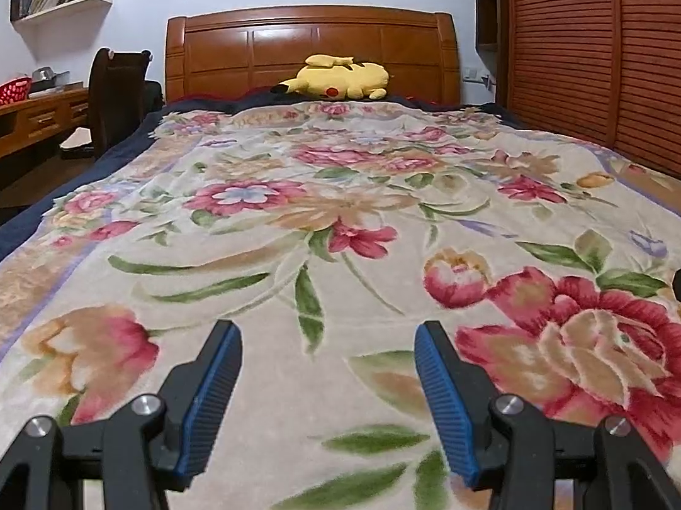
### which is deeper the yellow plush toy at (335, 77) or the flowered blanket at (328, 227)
yellow plush toy

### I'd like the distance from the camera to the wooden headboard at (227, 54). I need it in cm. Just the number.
168.7

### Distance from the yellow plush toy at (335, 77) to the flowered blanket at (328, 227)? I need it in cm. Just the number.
123.0

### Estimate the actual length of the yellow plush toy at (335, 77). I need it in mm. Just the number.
395

